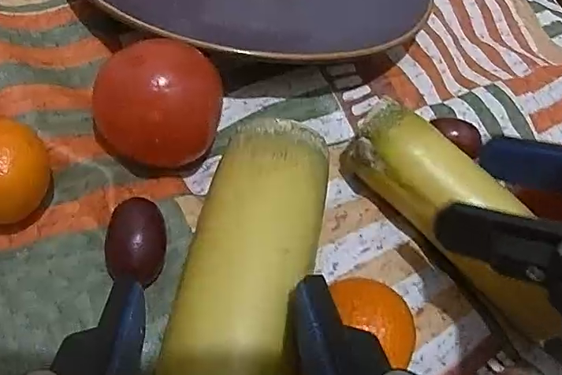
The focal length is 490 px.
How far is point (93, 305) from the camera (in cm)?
14.1
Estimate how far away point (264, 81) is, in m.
0.199
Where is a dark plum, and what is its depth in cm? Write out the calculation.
Position in the image: (135, 241)
Endpoints: (105, 236), (166, 247)
Span in the image = sqrt((166 - 105)^2 + (247 - 236)^2) = 62 px
Physical span ≈ 1.9 cm
Distance = focal length * physical span / span in the image = 490 * 1.9 / 62 = 15.0 cm
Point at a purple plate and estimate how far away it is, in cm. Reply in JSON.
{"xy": [261, 7], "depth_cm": 21.6}
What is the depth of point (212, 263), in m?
0.130
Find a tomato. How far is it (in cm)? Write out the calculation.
Position in the image: (156, 114)
Endpoints: (92, 90), (221, 117)
Span in the image = sqrt((221 - 92)^2 + (117 - 90)^2) = 132 px
Physical span ≈ 4.5 cm
Distance = focal length * physical span / span in the image = 490 * 4.5 / 132 = 16.7 cm
